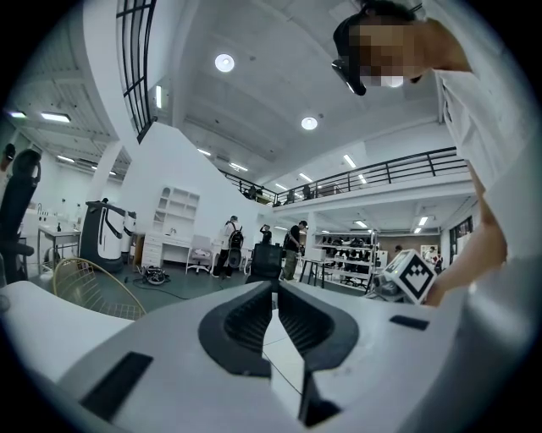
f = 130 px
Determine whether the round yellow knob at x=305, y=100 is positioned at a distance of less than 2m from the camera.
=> No round yellow knob in this image
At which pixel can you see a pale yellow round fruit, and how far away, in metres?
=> Not in frame
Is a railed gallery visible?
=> Yes
